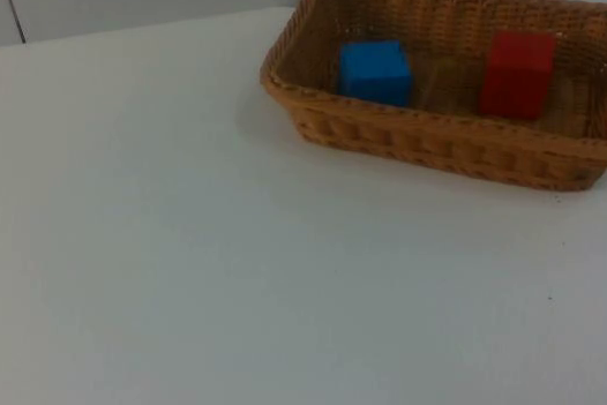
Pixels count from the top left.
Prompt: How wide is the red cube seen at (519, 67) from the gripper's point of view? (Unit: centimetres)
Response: 4.9 cm

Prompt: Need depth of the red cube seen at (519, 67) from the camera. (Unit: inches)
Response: 21.9 in

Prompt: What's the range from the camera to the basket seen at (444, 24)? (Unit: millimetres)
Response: 643 mm

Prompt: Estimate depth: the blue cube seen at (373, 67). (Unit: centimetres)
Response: 56.3 cm

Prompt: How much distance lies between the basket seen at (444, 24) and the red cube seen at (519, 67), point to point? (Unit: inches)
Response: 4.5 in

